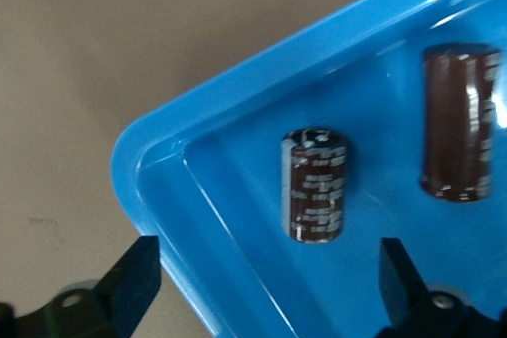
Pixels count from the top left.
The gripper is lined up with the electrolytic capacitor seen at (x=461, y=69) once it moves 0.071 m right and 0.080 m up.
